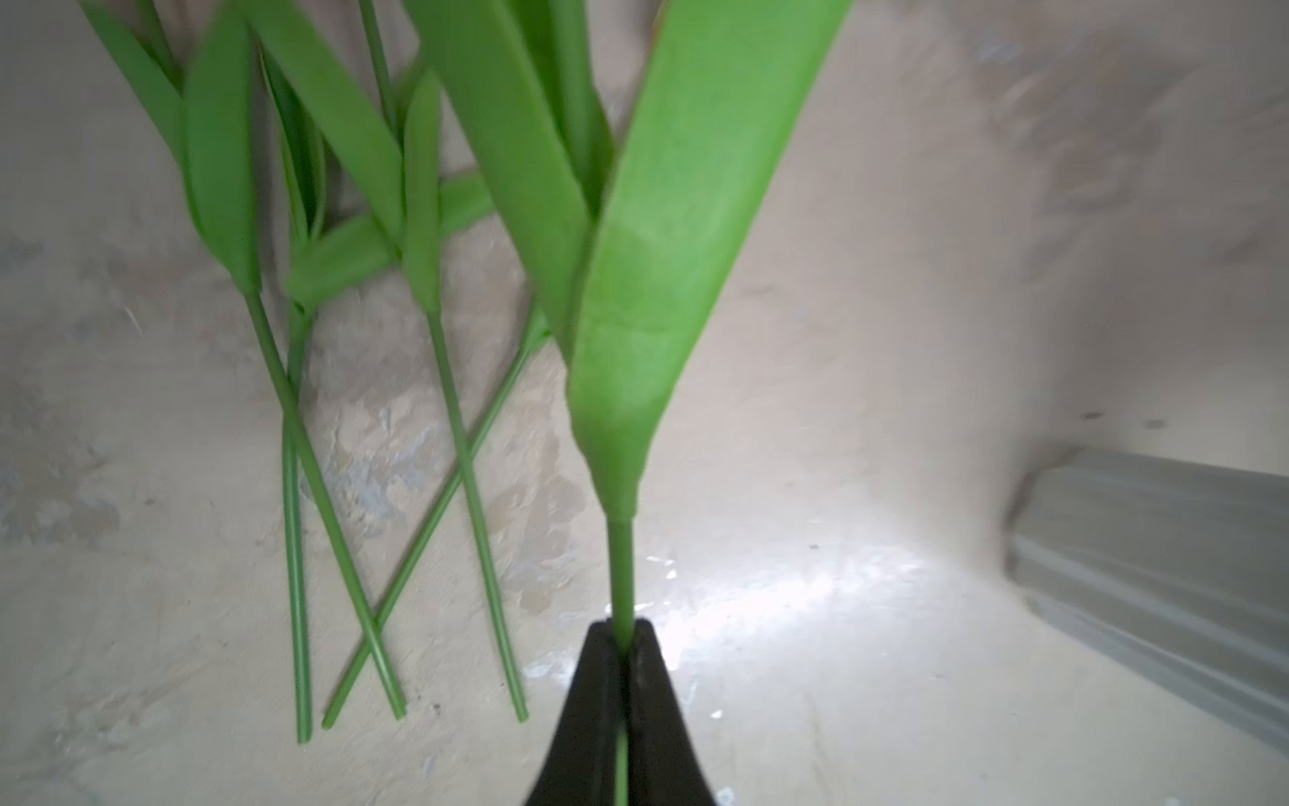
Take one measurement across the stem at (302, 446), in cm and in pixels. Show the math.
True size ≈ 17.4 cm
Edges: (248, 294), (401, 718)
Size in pixels = √((401 - 248)² + (718 - 294)²) = 451 px
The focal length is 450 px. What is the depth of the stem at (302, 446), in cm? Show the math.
Distance from the camera = focal length × true size / size in pixels = 450 × 17.4 / 451 = 17.4 cm
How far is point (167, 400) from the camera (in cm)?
18.6
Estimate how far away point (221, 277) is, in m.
0.185
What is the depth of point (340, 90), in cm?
15.5
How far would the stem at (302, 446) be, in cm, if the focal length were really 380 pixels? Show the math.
Distance from the camera = focal length × true size / size in pixels = 380 × 17.4 / 451 = 14.7 cm
